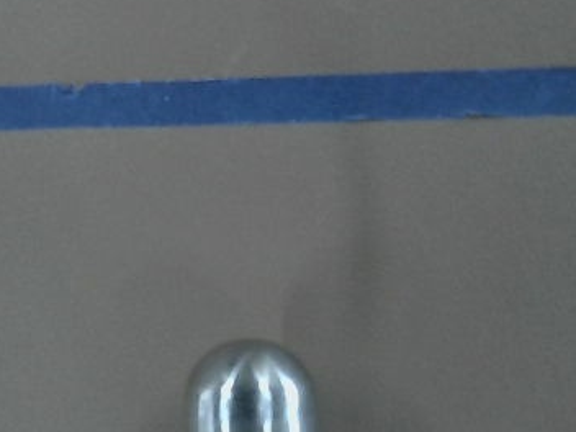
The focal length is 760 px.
Where along the depth axis is the spot at pixel 409,136, counting from the camera? (in cm)
16 cm
how far away is the spot at pixel 63,401 from the camera in this shot
(in cm)
17 cm
Straight-line distance, the spot at pixel 409,136 to the spot at pixel 23,157? (in cm)
8 cm
Measure how far the spot at pixel 288,20 and the spot at pixel 480,347 are from each other. (in cm)
8 cm
Estimate the distance between the camera and the spot at pixel 288,20. (in cm)
17 cm
